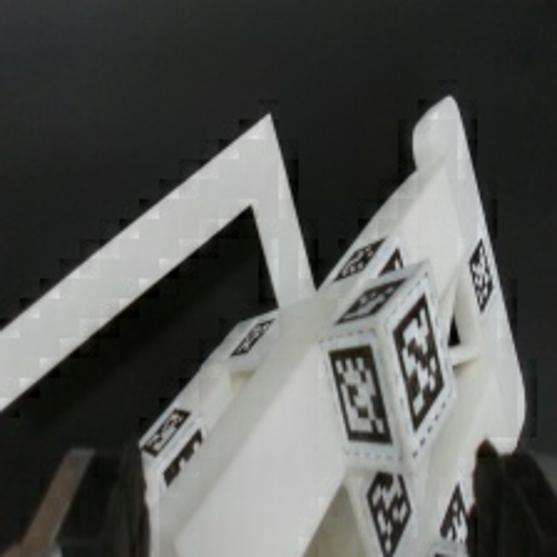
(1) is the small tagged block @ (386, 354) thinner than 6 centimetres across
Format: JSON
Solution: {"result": true}
